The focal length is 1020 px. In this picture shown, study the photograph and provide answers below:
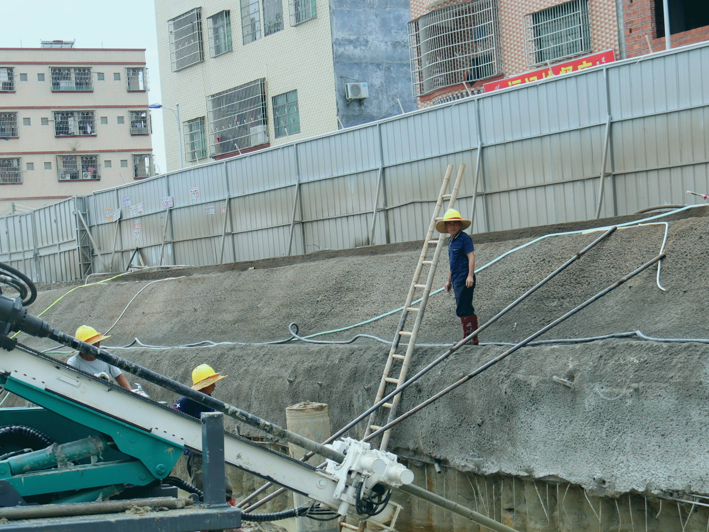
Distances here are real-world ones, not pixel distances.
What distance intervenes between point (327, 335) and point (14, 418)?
6471mm

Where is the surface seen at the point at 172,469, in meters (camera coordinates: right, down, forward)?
(-1.57, 1.76, 8.68)

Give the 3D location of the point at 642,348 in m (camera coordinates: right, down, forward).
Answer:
(2.49, 0.72, 9.12)

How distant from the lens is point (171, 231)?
23.1 meters

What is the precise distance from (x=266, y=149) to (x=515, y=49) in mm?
7040

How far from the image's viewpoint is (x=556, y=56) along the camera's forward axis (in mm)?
23112

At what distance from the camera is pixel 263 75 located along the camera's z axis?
31.3 m

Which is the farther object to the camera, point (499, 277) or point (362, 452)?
point (499, 277)

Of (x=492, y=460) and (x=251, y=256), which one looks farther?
(x=251, y=256)

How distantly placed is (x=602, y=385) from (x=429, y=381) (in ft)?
7.55

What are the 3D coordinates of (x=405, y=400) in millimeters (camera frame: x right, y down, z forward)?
(535, 1418, 10848)

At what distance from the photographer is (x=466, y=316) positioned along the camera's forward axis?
11428mm

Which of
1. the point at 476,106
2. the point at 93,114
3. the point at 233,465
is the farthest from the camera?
the point at 93,114

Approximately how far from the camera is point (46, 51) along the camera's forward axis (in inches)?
2156

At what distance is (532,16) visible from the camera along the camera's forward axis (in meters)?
23.5

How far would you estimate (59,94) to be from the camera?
55.1 metres

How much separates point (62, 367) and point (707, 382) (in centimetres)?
499

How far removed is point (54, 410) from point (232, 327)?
953 cm

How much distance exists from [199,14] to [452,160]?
19093 millimetres

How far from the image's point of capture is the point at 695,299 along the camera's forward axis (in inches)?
414

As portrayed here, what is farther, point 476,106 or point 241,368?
point 476,106

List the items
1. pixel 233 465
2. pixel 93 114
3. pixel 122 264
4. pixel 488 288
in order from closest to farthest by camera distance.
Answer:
1. pixel 233 465
2. pixel 488 288
3. pixel 122 264
4. pixel 93 114

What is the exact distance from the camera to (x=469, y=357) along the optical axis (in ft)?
35.5
